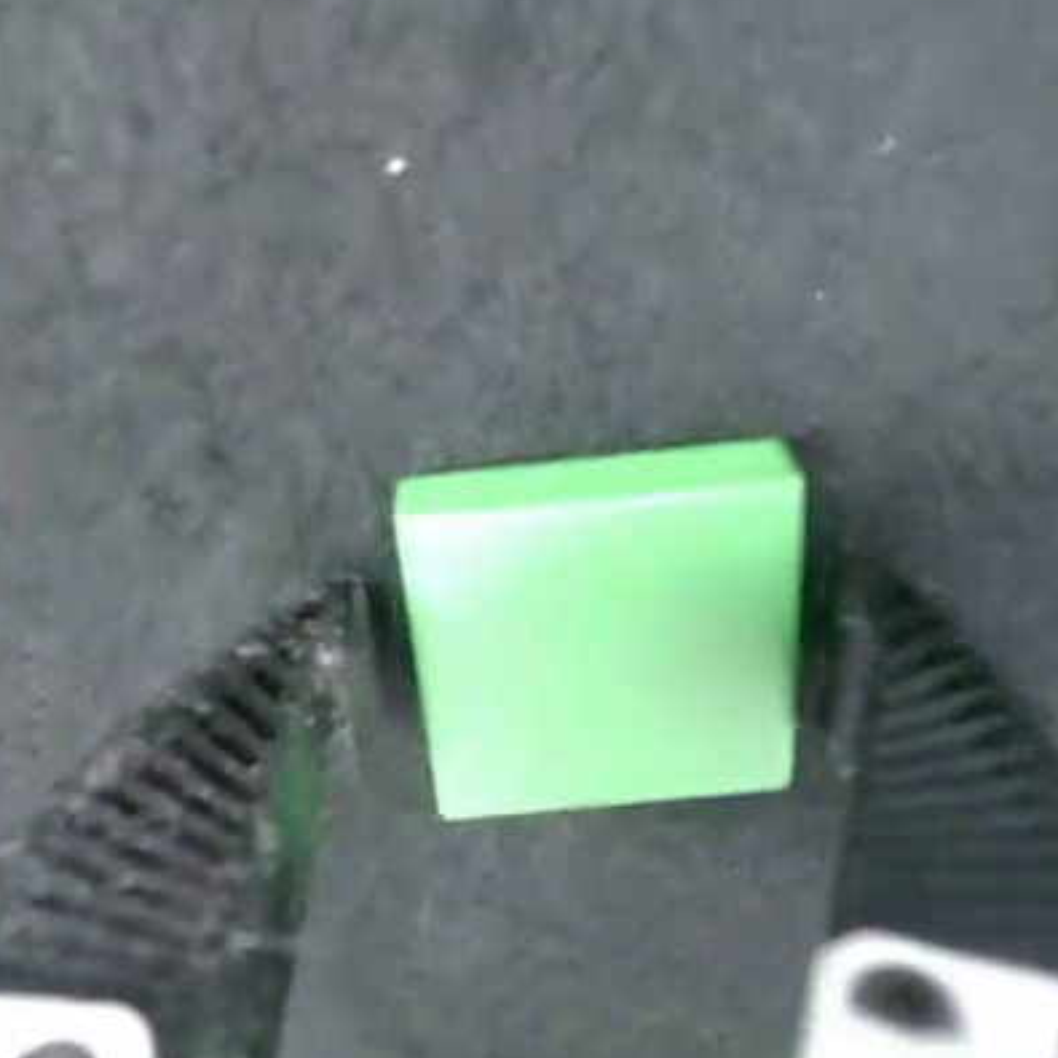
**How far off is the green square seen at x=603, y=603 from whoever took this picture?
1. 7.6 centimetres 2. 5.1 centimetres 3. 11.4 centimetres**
3. 11.4 centimetres

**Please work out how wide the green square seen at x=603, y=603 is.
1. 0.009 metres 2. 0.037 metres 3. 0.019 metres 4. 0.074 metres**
2. 0.037 metres

